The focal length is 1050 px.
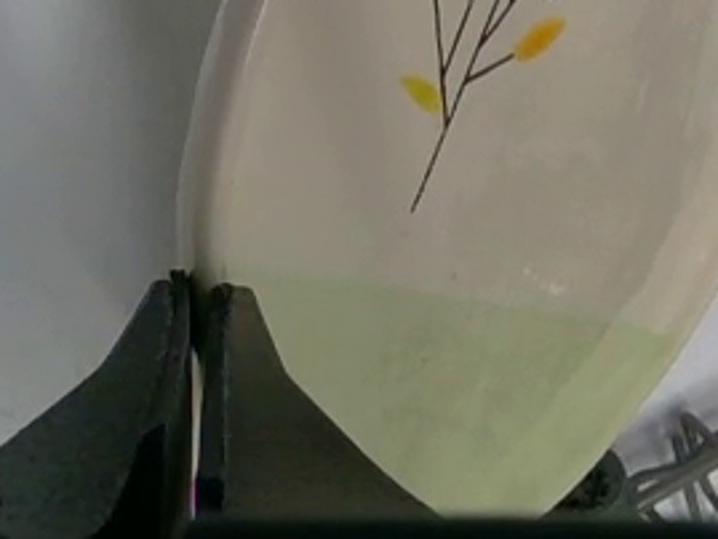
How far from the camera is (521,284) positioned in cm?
24.3

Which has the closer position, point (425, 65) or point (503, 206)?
point (425, 65)

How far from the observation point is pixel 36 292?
0.257m

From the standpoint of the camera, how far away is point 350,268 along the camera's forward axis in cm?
19.5

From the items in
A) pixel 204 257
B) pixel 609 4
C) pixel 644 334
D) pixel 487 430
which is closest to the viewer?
pixel 204 257

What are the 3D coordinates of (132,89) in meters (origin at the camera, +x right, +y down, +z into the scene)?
(-0.053, -0.042, 0.238)

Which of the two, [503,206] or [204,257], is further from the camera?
[503,206]

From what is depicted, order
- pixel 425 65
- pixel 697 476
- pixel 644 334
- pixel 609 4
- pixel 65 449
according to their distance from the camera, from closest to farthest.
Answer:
pixel 65 449 → pixel 425 65 → pixel 609 4 → pixel 644 334 → pixel 697 476

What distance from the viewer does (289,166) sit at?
171 mm

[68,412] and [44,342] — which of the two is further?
[44,342]

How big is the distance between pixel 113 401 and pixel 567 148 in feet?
0.515

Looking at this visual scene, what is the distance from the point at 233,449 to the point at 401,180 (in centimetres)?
11.6

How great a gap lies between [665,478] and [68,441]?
300 millimetres

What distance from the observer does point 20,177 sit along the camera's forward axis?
240mm

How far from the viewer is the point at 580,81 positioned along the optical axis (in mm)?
227

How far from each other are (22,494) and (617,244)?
20.6 cm

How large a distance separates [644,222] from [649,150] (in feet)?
0.064

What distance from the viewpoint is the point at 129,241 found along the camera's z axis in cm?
25.8

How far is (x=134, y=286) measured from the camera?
26.5cm

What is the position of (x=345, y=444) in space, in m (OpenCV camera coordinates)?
(-0.001, 0.015, 0.091)

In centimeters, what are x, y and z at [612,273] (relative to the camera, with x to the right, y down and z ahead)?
(6.2, 0.1, 26.6)

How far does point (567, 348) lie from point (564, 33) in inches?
3.31

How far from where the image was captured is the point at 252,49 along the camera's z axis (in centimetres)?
15.5
